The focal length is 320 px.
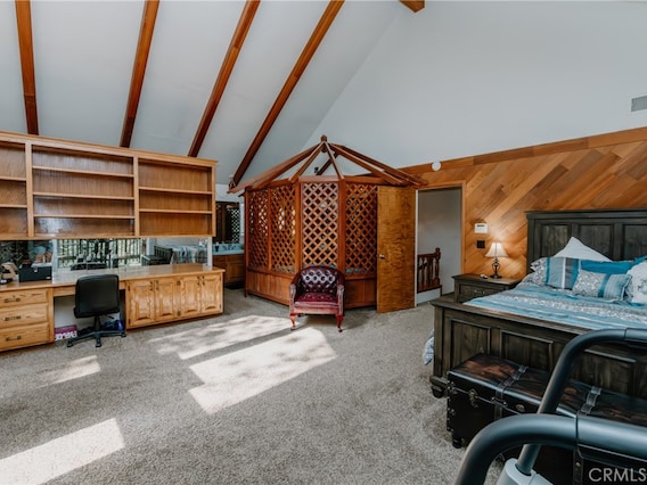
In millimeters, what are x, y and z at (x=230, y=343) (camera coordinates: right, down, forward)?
(-1113, 1202, 3759)

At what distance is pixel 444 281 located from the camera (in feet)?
24.2

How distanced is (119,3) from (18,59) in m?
1.63

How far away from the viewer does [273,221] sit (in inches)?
230

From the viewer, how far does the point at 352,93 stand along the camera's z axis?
679 cm

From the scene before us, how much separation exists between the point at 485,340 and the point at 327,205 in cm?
334

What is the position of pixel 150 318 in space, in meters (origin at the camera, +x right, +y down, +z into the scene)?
(-2.31, 1.01, 4.15)

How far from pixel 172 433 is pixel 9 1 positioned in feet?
16.7

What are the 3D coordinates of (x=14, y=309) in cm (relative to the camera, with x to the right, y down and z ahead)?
(-334, 72, 329)

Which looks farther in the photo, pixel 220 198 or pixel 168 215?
pixel 220 198

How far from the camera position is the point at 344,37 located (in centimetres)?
574

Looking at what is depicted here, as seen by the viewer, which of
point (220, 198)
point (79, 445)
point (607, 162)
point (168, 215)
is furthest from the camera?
point (220, 198)

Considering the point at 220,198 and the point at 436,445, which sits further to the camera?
the point at 220,198

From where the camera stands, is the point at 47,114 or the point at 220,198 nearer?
the point at 47,114

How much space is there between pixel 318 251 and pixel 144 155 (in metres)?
2.97

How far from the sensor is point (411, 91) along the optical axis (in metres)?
5.75

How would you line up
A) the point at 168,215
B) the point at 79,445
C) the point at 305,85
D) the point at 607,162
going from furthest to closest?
the point at 305,85 → the point at 168,215 → the point at 607,162 → the point at 79,445

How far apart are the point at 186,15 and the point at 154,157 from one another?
2027mm

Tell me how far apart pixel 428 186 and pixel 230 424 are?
4737 millimetres

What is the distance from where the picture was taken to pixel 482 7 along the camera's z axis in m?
4.75

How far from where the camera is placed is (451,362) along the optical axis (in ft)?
8.70

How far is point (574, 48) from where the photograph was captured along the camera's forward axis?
13.2 ft

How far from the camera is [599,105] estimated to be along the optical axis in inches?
155
